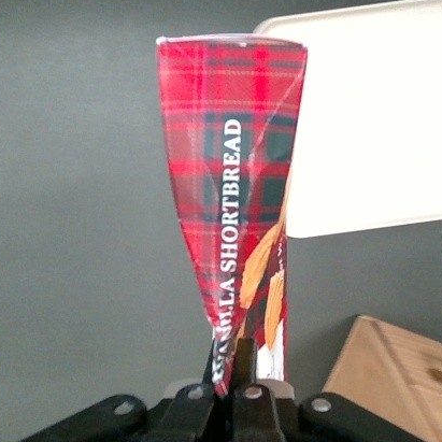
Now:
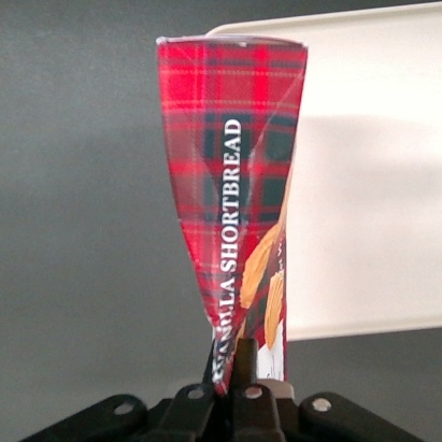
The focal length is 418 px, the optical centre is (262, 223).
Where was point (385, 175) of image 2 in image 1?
[380, 115]
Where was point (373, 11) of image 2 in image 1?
[368, 6]
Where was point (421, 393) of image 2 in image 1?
[413, 275]
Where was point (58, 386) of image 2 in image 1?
[154, 279]
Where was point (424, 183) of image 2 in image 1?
[407, 120]
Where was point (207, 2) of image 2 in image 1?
[261, 4]
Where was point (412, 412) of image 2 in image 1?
[407, 290]
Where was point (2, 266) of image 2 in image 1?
[119, 188]
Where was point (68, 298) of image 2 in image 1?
[163, 211]
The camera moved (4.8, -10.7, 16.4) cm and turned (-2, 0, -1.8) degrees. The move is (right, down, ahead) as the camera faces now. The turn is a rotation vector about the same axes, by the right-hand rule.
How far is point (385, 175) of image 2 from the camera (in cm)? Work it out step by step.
Match in image 1: (380, 115)
Lens distortion: small
Corrected for the turn = (380, 115) rotated by (2, 0, 1.8) degrees = (385, 103)
Parallax in y = 103 - 175 = -72 px
Pixels from centre = 103 - 223 = -120 px
Depth = (focal length * move down - pixels from centre * move ahead) / parallax = (418 * (-10.7) - (-120) * 16.4) / (-72) = (-4472.6 - (-1968)) / (-72) = -2504.6 / (-72) = 34.8 cm
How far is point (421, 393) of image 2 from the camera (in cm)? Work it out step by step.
Match in image 1: (413, 275)
Lens distortion: small
Corrected for the turn = (413, 275) rotated by (2, 0, 1.8) degrees = (411, 265)
Parallax in y = 265 - 393 = -128 px
Pixels from centre = 265 - 223 = 42 px
Depth = (focal length * move down - pixels from centre * move ahead) / parallax = (418 * (-10.7) - 42 * 16.4) / (-128) = (-4472.6 - 688.8) / (-128) = -5161.4 / (-128) = 40.3 cm
